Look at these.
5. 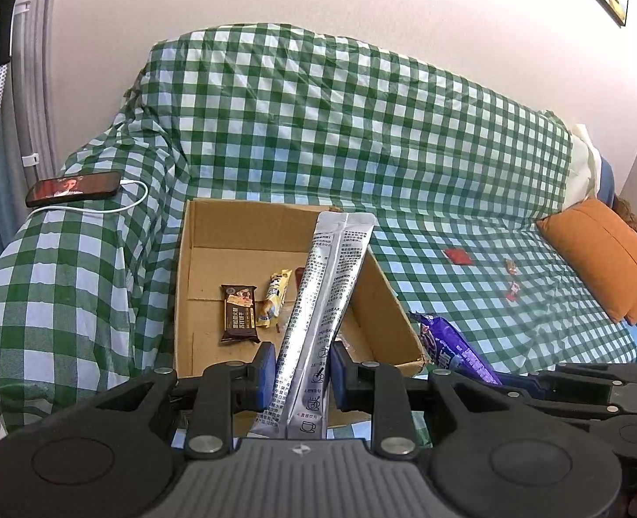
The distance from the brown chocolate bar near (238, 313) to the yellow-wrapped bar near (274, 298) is 62 millimetres.
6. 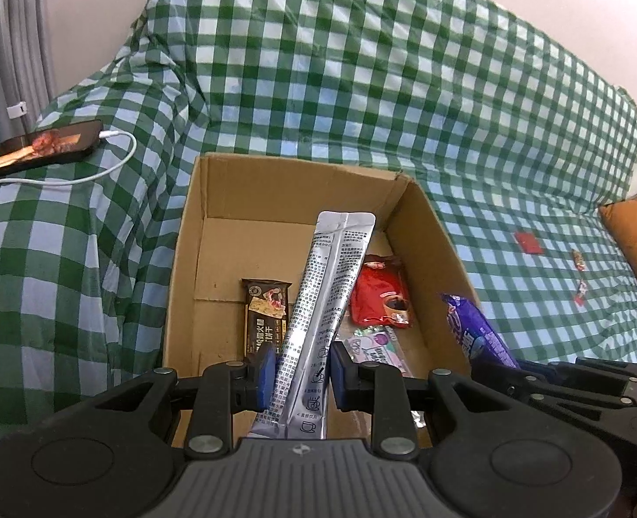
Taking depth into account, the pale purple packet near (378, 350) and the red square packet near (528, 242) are 509 millimetres apart.
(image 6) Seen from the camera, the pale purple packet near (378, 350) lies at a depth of 338 millimetres.
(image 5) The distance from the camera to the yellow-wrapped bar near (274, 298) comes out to 489 millimetres.
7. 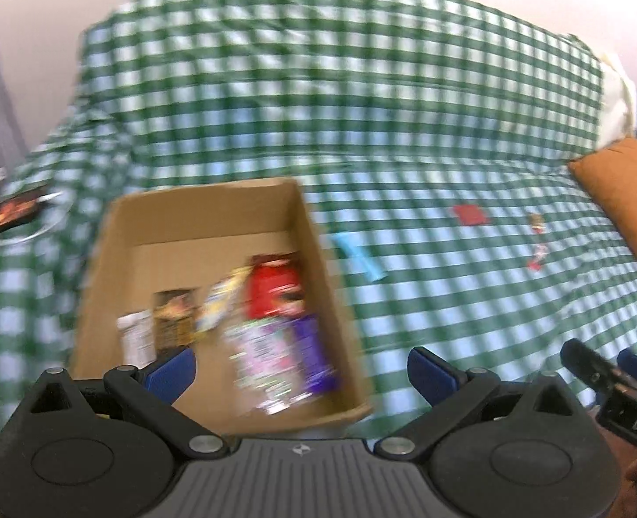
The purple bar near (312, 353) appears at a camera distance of 358 millimetres.
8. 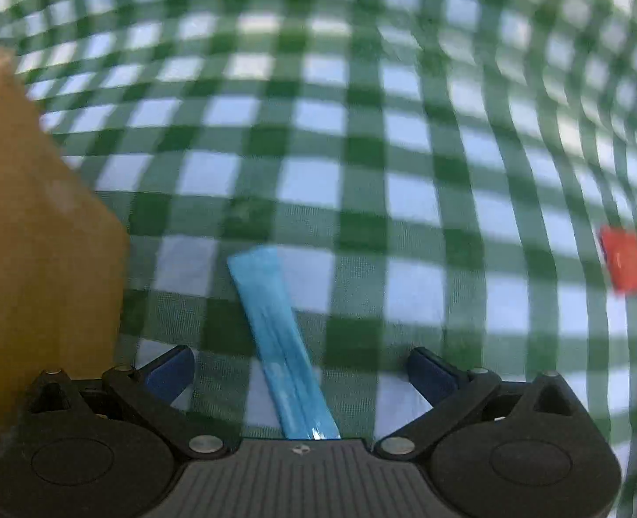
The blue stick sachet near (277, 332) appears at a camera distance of 146 millimetres.
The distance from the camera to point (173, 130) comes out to 194 millimetres.
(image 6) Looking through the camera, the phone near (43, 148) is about 247 millimetres away.
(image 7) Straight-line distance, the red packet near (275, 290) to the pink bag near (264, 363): 111 millimetres.
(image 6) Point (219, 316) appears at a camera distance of 337 millimetres.
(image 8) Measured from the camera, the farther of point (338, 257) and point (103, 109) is point (103, 109).
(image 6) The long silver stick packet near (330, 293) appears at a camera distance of 143 millimetres.
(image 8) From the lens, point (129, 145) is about 189 millimetres away.
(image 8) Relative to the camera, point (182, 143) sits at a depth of 189 millimetres.
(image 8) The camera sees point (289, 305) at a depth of 151 millimetres.
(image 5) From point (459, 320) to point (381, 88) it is 597 millimetres.
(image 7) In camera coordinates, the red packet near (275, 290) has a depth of 442 millimetres.
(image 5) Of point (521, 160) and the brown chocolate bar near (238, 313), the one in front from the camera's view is the brown chocolate bar near (238, 313).
